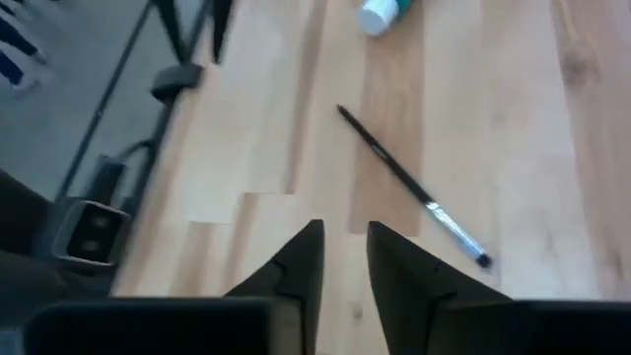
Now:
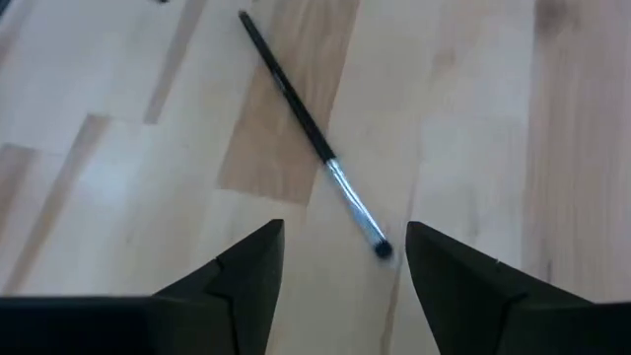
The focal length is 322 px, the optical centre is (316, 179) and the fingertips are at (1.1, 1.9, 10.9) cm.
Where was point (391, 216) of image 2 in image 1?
[484, 237]
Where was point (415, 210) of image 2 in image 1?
[501, 230]
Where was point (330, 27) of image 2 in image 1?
[407, 103]
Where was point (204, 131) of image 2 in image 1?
[330, 194]
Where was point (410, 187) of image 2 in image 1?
[493, 214]
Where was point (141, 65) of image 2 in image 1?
[271, 152]
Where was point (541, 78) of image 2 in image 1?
[578, 121]
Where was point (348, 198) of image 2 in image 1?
[448, 227]
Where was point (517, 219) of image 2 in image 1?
[582, 233]
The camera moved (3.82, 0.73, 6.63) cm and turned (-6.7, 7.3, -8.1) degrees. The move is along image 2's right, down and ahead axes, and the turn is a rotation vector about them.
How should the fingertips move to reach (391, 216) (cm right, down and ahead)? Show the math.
In image 1: (484, 237)
Lens distortion: small
Without the rotation = (484, 237) rotated by (6.7, -7.3, 8.1) degrees = (426, 215)
Shift in x = 426 − 391 = 35 px
Pixels from centre = 426 − 316 = 110 px
Depth = (focal length × move right − pixels from centre × move ahead) ÷ shift = (322 × 3.82 − 110 × 6.63) ÷ 35 = (1230.04 − 729.3) ÷ 35 = 500.74 ÷ 35 = 14.3 cm
Right of the camera = (x − centre x) × depth ÷ focal length = (391 − 316) × 14.3 ÷ 322 = 3.3 cm
Down from the camera = (y − centre y) × depth ÷ focal length = (216 − 179) × 14.3 ÷ 322 = 1.6 cm
From the fingertips = (right, down, depth) − fingertips = (3.3, 1.6, 14.3) − (1.1, 1.9, 10.9) = (2.2, -0.3, 3.4) cm
If I closed now, would that point be between the fingertips? no
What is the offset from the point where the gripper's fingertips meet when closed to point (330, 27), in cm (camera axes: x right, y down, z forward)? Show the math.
In image 1: (407, 103)
Lens distortion: small
Without the rotation = (407, 103) rotated by (6.7, -7.3, 8.1) degrees = (379, 76)
Shift in x = 379 − 330 = 49 px
Pixels from centre = 379 − 316 = 63 px
Depth = (focal length × move right − pixels from centre × move ahead) ÷ shift = (322 × 3.82 − 63 × 6.63) ÷ 49 = (1230.04 − 417.69) ÷ 49 = 812.35 ÷ 49 = 16.6 cm
Right of the camera = (x − centre x) × depth ÷ focal length = (330 − 316) × 16.6 ÷ 322 = 0.7 cm
Down from the camera = (y − centre y) × depth ÷ focal length = (27 − 179) × 16.6 ÷ 322 = -7.8 cm
From the fingertips = (right, down, depth) − fingertips = (0.7, -7.8, 16.6) − (1.1, 1.9, 10.9) = (-0.4, -9.7, 5.7) cm
If I closed now, would that point be between the fingertips? no
